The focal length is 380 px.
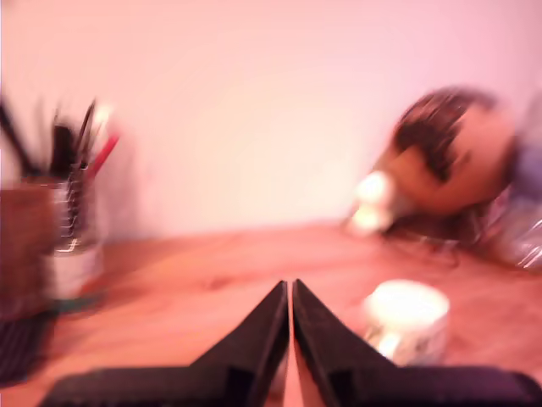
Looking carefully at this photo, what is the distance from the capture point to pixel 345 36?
0.735m

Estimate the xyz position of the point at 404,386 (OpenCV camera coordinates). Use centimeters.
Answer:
(1.8, 2.5, 5.5)

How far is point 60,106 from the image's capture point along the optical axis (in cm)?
60.9

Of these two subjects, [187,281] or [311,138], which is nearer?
[187,281]

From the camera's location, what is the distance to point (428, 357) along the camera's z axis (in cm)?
36.7

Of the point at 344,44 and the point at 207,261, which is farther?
the point at 344,44

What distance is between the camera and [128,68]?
625mm

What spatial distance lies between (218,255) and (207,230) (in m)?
0.150

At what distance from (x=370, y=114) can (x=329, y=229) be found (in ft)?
0.886

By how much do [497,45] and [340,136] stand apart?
42.7 centimetres

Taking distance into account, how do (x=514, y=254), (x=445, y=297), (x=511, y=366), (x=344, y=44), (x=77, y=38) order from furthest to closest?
1. (x=344, y=44)
2. (x=514, y=254)
3. (x=77, y=38)
4. (x=445, y=297)
5. (x=511, y=366)

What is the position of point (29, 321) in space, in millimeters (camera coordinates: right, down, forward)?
(-282, 124, 433)

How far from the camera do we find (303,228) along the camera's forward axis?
29.11 inches

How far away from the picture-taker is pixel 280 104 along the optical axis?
738mm

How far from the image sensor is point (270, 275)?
55.5cm

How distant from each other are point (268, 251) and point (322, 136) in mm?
292

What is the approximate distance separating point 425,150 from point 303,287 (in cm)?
66.4

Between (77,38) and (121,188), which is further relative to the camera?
(121,188)

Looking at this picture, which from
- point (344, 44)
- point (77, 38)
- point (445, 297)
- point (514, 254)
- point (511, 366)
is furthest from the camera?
point (344, 44)

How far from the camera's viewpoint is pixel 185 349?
1.313ft

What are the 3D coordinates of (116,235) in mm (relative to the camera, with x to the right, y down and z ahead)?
(-302, 44, 708)

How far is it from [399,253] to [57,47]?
0.628 m

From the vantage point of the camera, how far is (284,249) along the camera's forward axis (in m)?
0.645
